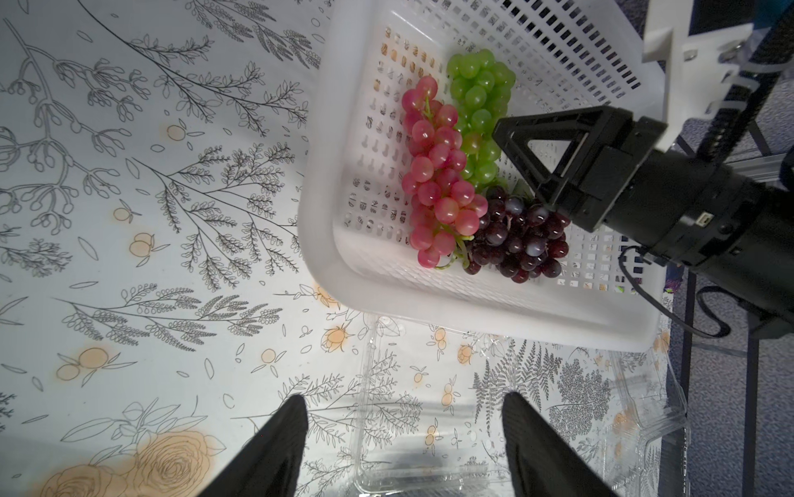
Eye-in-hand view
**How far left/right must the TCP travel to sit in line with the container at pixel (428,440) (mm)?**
right: 26 mm

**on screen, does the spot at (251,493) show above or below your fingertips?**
below

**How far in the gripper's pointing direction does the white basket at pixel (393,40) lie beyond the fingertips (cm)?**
23.1 cm

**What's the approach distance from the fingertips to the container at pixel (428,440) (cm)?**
9.7 cm

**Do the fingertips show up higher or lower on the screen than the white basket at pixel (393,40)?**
lower

